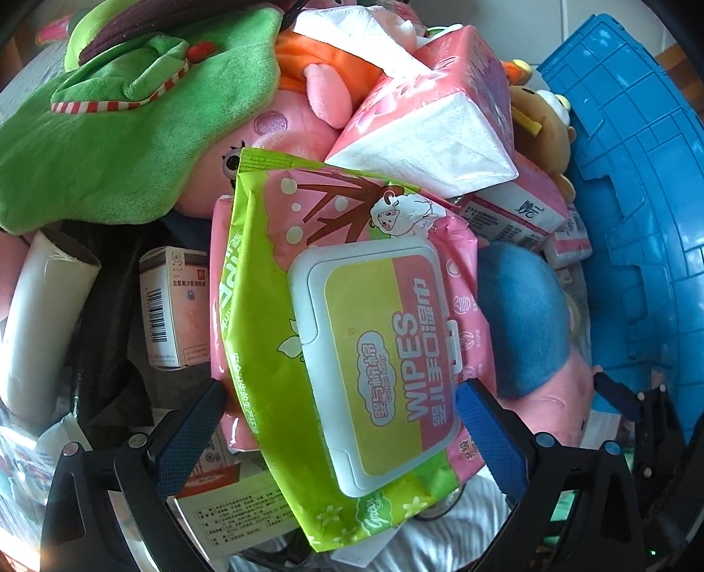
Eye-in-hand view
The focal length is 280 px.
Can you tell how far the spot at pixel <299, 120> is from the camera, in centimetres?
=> That's 12.9 centimetres.
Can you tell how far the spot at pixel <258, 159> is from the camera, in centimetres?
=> That's 8.6 centimetres.
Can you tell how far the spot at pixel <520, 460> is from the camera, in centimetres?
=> That's 5.8 centimetres.
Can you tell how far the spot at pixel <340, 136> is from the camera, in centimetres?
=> That's 13.5 centimetres.
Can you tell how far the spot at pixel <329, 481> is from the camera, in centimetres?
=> That's 8.3 centimetres.
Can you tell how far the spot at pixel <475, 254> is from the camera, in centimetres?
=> That's 11.3 centimetres.
